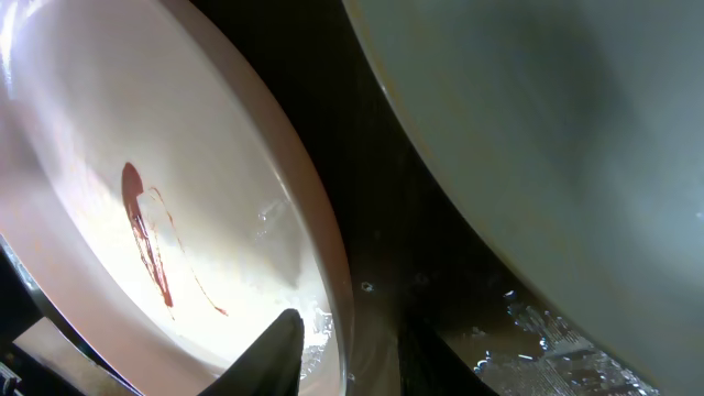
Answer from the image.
The depth of the surface at (206, 21) is 8.4 centimeters.
The depth of the surface at (149, 134) is 10.9 centimeters.
The depth of the surface at (175, 252) is 13.3 centimeters.
The depth of the surface at (145, 233) is 13.7 centimeters.
